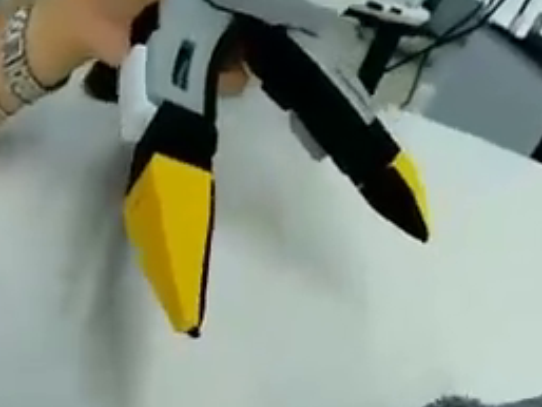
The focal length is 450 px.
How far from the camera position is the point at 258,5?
182 millimetres

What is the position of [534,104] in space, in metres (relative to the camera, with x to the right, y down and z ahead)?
(1.240, -0.521, 1.867)

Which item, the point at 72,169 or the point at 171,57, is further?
the point at 72,169

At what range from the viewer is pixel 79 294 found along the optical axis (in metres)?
0.21

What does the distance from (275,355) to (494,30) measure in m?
2.79

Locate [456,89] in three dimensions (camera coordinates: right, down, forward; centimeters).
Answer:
(116.6, -77.2, 268.4)

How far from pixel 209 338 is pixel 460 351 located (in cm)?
14.8

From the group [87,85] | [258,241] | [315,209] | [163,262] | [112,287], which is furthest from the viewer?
[87,85]

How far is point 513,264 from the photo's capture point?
0.33m

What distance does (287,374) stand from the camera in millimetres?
206

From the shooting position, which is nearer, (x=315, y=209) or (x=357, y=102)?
(x=357, y=102)

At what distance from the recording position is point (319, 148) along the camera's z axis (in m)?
0.25

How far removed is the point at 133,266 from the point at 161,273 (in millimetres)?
109

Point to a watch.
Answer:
(15,64)

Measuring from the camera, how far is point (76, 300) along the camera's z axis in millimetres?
211

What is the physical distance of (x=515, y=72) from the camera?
2064 mm

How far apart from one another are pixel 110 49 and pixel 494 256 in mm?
322

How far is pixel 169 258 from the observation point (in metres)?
0.14
